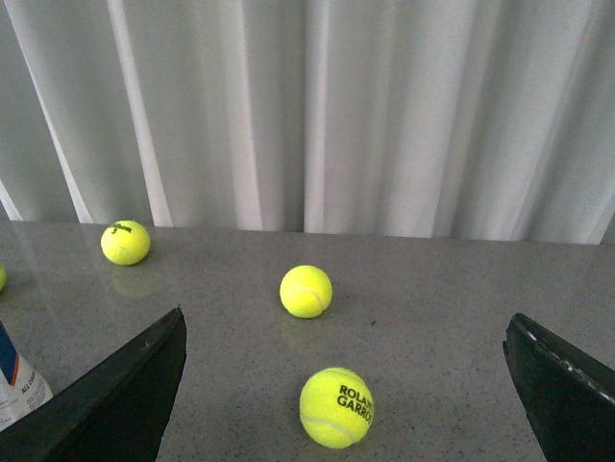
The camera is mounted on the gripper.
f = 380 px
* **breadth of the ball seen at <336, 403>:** 6.5 cm
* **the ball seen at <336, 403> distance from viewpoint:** 32.5 cm
